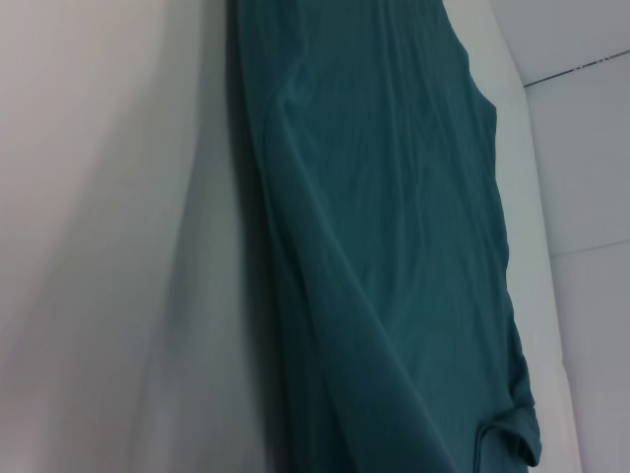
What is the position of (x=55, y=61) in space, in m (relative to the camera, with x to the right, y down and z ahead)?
(-0.081, -0.057, 0.194)

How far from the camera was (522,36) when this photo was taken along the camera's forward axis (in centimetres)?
109.5

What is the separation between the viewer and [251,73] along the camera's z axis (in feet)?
0.925

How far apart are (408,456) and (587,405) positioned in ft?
2.454

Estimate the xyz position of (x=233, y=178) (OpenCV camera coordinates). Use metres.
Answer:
(-0.033, -0.028, 0.266)

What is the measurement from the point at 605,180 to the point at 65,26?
101.5cm

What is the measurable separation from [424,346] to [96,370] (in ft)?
0.911

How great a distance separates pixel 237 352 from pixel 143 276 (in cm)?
5.6

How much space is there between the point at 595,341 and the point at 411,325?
0.640 meters

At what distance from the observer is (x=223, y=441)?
0.223 meters

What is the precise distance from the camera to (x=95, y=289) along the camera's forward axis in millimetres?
188

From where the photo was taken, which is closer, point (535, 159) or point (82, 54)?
point (82, 54)

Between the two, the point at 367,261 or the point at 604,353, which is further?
the point at 604,353

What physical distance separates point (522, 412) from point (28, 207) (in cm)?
48.1

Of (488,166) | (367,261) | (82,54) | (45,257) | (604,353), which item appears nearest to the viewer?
(45,257)

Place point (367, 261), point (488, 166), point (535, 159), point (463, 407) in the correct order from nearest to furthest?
point (367, 261) < point (463, 407) < point (488, 166) < point (535, 159)

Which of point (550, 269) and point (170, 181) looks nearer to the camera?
point (170, 181)

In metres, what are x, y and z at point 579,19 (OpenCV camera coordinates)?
(0.474, -0.388, 1.058)

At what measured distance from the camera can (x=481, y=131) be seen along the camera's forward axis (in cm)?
72.6

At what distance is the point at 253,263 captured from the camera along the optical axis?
10.40 inches

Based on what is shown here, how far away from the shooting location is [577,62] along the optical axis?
114.4 centimetres

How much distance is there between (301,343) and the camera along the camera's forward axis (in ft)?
0.881

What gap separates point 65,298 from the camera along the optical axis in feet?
0.584
